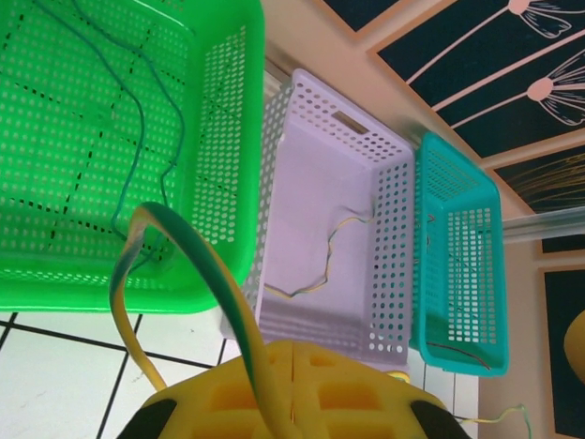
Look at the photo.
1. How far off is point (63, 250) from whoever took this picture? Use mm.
In this image, the depth of point (63, 250) is roughly 328 millimetres.
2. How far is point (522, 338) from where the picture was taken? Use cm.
Seen from the camera, point (522, 338) lies at a depth of 77.1 centimetres.
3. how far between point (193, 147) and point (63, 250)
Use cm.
The actual distance between point (193, 147) and point (63, 250) is close to 16.9 centimetres.
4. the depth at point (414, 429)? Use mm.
The camera is separated from point (414, 429) by 56 millimetres.
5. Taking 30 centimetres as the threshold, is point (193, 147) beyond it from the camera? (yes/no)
Yes
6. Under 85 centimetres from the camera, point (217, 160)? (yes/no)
Yes
